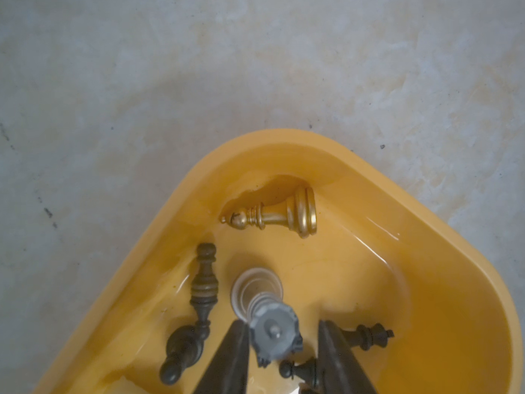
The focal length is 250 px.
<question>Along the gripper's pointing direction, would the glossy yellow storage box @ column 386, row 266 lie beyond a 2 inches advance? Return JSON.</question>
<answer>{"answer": true}</answer>
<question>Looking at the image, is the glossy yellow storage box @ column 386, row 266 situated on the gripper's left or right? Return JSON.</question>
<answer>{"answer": "right"}</answer>
